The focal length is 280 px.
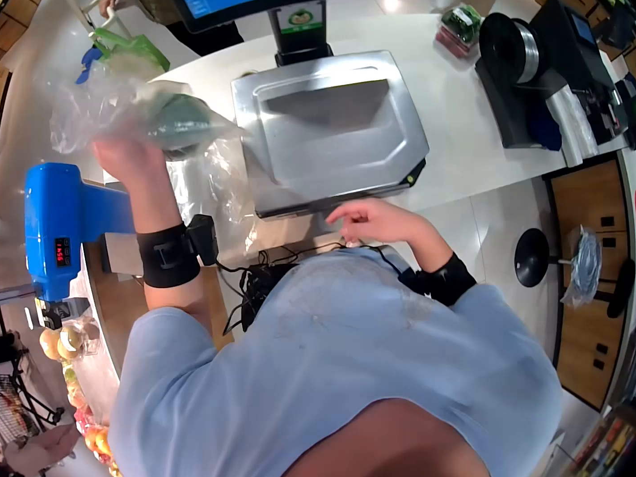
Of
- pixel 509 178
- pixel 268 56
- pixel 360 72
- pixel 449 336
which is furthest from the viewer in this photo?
pixel 509 178

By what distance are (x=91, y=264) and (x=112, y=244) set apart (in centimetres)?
8.8

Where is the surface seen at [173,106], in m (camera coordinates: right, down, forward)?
(-0.185, -0.176, 0.296)

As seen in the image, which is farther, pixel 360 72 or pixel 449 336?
pixel 360 72

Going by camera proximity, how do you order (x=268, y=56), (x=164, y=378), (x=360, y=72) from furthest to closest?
(x=268, y=56)
(x=360, y=72)
(x=164, y=378)

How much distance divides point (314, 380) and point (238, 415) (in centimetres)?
6.7

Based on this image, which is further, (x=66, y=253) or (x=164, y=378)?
(x=66, y=253)

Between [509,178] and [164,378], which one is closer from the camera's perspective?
[164,378]

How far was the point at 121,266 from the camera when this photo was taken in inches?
24.14

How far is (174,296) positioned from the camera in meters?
0.33

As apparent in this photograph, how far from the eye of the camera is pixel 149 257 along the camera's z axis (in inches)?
12.46

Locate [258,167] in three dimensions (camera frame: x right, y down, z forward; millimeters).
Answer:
(-107, -132, 488)

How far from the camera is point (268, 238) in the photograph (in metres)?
0.63

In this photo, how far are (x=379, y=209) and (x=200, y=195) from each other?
0.39 meters

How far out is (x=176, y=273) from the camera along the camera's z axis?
334 millimetres

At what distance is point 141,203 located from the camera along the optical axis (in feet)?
0.91

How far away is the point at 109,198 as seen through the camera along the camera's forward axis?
426 millimetres

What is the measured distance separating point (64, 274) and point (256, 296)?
0.38 metres

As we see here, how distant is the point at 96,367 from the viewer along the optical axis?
0.54m

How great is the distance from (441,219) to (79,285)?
157.4 cm

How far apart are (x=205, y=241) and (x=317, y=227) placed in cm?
32.7

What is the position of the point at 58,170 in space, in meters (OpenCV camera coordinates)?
(-0.426, -0.111, 0.295)

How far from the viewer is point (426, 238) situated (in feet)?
1.32
